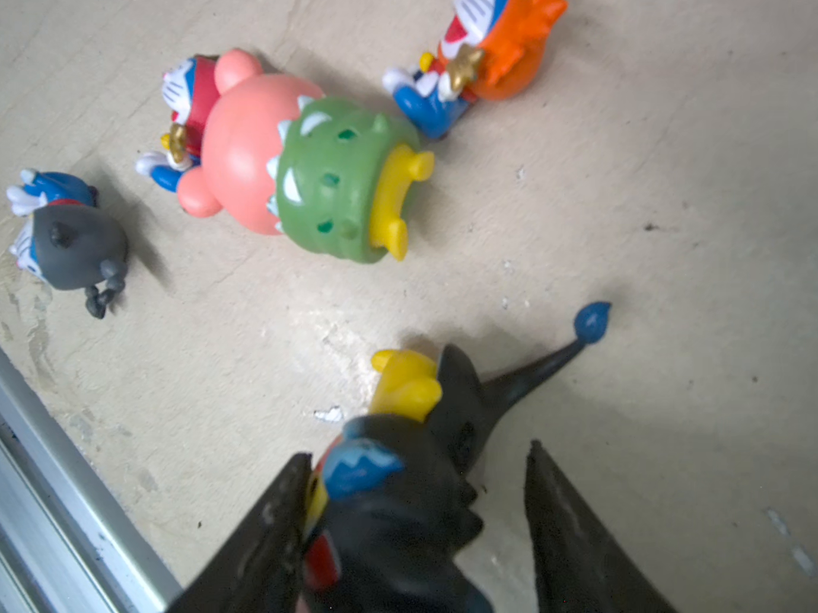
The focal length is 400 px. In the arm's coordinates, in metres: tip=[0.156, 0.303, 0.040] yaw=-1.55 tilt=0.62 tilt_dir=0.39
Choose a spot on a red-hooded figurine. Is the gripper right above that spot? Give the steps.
Red-hooded figurine: pixel (188, 93)
Where the gripper would land: (441, 438)
Offset right in the image ≈ -0.069 m
Offset up in the image ≈ 0.097 m
Image right, in the arm's axes = (cos(yaw), sin(yaw)) = (cos(-1.55), sin(-1.55)) = (0.021, -1.000)
Image up, in the arm's axes = (-sin(yaw), cos(yaw)) = (1.000, 0.021)
Move = offset right × image right + offset up × image up = -0.069 × (0.021, -1.000) + 0.097 × (1.000, 0.021) = (0.096, 0.071) m
New position = tip + move = (0.156, 0.303) + (0.096, 0.071) = (0.252, 0.374) m
Length of the move = √(0.096² + 0.071²) = 0.119 m
Lined up (within 0.02 m)? 0.119 ≥ 0.02, so no
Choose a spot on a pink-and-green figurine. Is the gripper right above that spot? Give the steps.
Pink-and-green figurine: pixel (290, 166)
Where the gripper would land: (441, 438)
Offset right in the image ≈ -0.027 m
Offset up in the image ≈ 0.070 m
Image right, in the arm's axes = (cos(yaw), sin(yaw)) = (cos(-1.55), sin(-1.55)) = (0.021, -1.000)
Image up, in the arm's axes = (-sin(yaw), cos(yaw)) = (1.000, 0.021)
Move = offset right × image right + offset up × image up = -0.027 × (0.021, -1.000) + 0.070 × (1.000, 0.021) = (0.069, 0.028) m
New position = tip + move = (0.156, 0.303) + (0.069, 0.028) = (0.225, 0.331) m
Length of the move = √(0.069² + 0.028²) = 0.074 m
Lined up (within 0.02 m)? 0.074 ≥ 0.02, so no
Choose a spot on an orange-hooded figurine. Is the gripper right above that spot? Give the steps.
Orange-hooded figurine: pixel (499, 37)
Where the gripper would land: (441, 438)
Offset right in the image ≈ 0.022 m
Offset up in the image ≈ 0.099 m
Image right, in the arm's axes = (cos(yaw), sin(yaw)) = (cos(-1.55), sin(-1.55)) = (0.021, -1.000)
Image up, in the arm's axes = (-sin(yaw), cos(yaw)) = (1.000, 0.021)
Move = offset right × image right + offset up × image up = 0.022 × (0.021, -1.000) + 0.099 × (1.000, 0.021) = (0.099, -0.020) m
New position = tip + move = (0.156, 0.303) + (0.099, -0.020) = (0.255, 0.283) m
Length of the move = √(0.099² + (-0.020)²) = 0.101 m
Lined up (within 0.02 m)? 0.101 ≥ 0.02, so no
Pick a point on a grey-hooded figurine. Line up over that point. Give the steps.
Grey-hooded figurine: pixel (67, 246)
Where the gripper would land: (441, 438)
Offset right in the image ≈ -0.117 m
Offset up in the image ≈ 0.056 m
Image right, in the arm's axes = (cos(yaw), sin(yaw)) = (cos(-1.55), sin(-1.55)) = (0.021, -1.000)
Image up, in the arm's axes = (-sin(yaw), cos(yaw)) = (1.000, 0.021)
Move = offset right × image right + offset up × image up = -0.117 × (0.021, -1.000) + 0.056 × (1.000, 0.021) = (0.054, 0.118) m
New position = tip + move = (0.156, 0.303) + (0.054, 0.118) = (0.210, 0.421) m
Length of the move = √(0.054² + 0.118²) = 0.130 m
Lined up before the move (within 0.02 m)? 0.130 ≥ 0.02, so no
